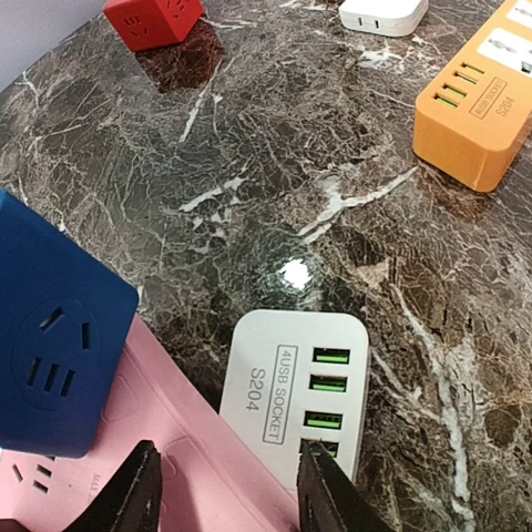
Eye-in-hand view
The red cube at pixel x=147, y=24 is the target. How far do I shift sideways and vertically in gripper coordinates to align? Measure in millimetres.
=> 73 mm left, 156 mm up
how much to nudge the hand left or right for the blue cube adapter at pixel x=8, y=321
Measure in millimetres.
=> 51 mm left
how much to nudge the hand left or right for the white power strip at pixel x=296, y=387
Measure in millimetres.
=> 22 mm right
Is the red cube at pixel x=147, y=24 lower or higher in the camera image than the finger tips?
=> Higher
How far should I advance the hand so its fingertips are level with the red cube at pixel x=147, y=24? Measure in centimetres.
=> 28.0 cm
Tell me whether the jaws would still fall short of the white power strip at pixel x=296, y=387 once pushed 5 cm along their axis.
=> No
